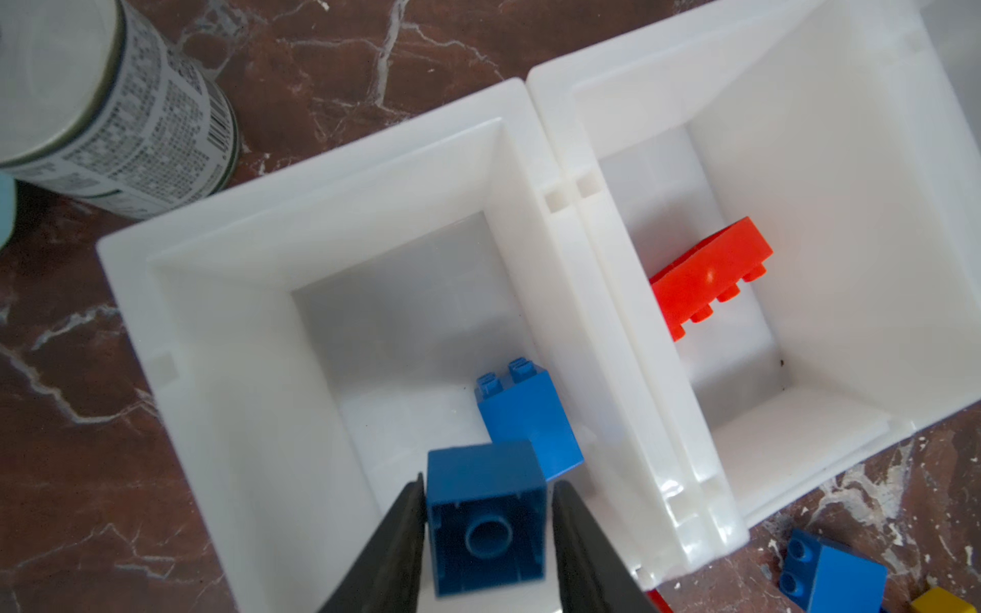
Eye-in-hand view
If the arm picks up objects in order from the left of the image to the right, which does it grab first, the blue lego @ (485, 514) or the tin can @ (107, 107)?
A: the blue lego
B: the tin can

B

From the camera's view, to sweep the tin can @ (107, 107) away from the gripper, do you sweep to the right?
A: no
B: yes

A

